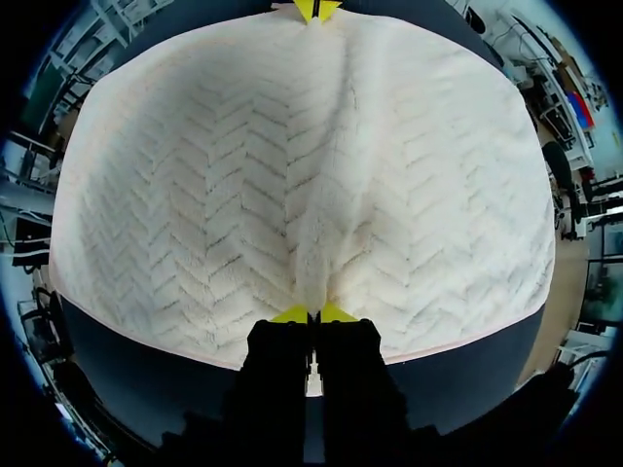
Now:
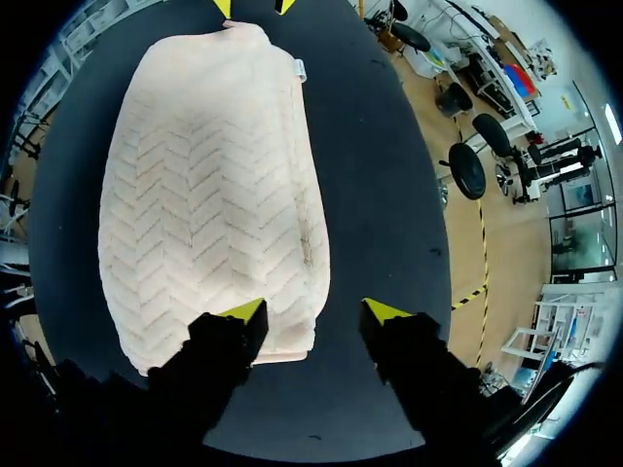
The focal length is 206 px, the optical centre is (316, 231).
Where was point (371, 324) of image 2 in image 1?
on the gripper
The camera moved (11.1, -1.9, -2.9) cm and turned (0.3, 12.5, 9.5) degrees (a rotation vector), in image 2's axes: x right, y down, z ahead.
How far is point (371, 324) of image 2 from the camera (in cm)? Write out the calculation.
Same point in image 1: it moves with the camera, so can't triangulate
Depth by eye ≈ 8.6 cm
